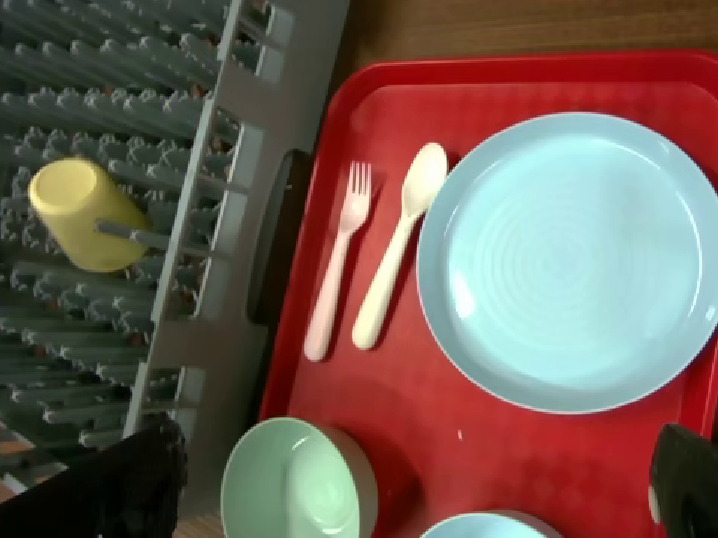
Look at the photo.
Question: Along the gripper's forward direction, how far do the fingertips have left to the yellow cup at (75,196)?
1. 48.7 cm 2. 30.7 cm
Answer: 2.

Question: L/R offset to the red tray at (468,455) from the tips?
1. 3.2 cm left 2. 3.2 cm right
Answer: 2.

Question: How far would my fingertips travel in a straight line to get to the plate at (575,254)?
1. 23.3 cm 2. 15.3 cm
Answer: 1.

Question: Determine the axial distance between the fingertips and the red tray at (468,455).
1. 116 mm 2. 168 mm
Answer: 2.

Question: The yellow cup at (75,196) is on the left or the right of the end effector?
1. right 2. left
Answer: 2.

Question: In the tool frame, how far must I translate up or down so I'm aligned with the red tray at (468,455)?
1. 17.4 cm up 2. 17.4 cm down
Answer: 2.

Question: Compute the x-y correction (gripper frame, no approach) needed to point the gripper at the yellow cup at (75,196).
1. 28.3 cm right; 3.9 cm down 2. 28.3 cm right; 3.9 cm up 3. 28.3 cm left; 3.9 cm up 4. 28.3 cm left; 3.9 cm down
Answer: 4.

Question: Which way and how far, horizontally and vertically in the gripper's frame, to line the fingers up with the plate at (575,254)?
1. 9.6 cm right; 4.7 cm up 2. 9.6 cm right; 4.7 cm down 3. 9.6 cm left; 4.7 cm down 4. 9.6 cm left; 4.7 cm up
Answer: 2.

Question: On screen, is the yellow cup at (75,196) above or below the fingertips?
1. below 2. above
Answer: 2.

